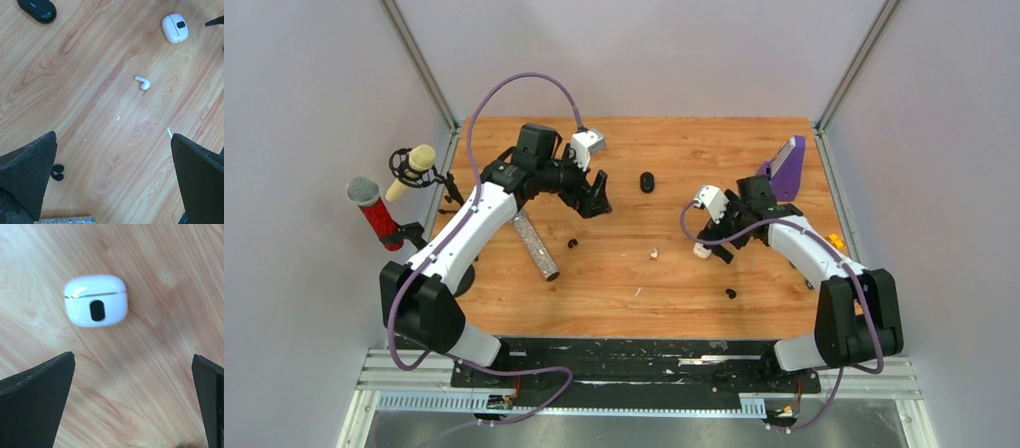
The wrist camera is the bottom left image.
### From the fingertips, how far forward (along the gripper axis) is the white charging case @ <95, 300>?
4.5 cm

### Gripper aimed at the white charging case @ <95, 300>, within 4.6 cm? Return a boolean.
true

